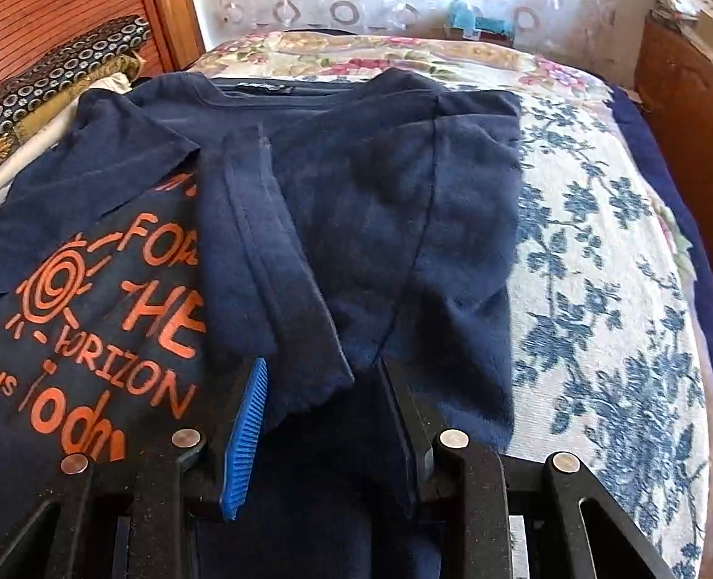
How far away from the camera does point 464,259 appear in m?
0.183

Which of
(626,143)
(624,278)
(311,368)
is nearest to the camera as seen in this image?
(311,368)

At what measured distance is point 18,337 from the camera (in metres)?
0.170

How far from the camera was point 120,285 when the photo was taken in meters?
0.191

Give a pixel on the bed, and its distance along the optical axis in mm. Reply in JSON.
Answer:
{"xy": [600, 282], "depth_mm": 188}

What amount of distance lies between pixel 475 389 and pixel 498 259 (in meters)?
0.069

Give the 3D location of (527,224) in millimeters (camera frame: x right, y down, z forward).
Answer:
(104, -38, 214)

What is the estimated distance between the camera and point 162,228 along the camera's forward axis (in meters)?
0.213

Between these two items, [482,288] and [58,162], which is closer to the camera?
[482,288]

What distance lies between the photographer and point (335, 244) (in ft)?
0.643

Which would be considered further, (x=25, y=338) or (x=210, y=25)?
(x=210, y=25)

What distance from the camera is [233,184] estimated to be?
21.4 centimetres

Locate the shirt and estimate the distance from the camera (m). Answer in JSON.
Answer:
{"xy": [383, 220], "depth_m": 0.201}

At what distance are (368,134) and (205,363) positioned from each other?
0.178 m

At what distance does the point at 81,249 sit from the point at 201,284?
11.1cm

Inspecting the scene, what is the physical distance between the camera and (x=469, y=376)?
151 millimetres

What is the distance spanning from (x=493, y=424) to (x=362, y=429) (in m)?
0.053

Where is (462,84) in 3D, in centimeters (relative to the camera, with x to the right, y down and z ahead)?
(29.6, -54.2, 90.2)

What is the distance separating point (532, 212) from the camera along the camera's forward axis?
220 millimetres
